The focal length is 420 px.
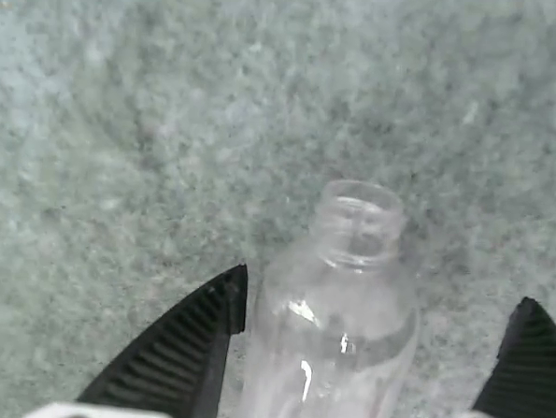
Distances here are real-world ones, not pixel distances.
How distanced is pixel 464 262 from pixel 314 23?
7.7 centimetres

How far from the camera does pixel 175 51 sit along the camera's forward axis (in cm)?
10.2

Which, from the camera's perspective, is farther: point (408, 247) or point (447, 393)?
point (447, 393)

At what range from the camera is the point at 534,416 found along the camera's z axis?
0.239 feet

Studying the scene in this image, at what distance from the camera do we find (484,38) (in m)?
0.095

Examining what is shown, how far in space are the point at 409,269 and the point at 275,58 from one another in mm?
69

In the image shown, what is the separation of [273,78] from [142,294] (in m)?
0.077

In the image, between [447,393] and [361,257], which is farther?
[447,393]

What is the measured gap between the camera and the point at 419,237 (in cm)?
11.7

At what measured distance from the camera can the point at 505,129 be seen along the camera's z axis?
103 mm

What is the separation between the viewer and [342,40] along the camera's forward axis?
0.098m

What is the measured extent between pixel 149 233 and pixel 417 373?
98 mm

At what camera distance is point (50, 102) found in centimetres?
10.9

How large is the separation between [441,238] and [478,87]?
0.041m

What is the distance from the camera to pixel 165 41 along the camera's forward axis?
0.101 meters

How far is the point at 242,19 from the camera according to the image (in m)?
0.098

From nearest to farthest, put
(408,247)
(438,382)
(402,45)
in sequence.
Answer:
(402,45) → (408,247) → (438,382)

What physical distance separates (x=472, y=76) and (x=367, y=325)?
70 millimetres

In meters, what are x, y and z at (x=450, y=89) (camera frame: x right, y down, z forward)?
(0.041, -0.029, 0.100)

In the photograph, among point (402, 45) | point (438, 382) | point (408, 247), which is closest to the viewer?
point (402, 45)

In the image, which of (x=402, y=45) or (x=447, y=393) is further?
(x=447, y=393)

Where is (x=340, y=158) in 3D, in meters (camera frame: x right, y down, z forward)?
(0.016, -0.013, 0.109)

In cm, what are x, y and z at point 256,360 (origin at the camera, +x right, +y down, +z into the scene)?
(-0.7, 4.7, 13.1)
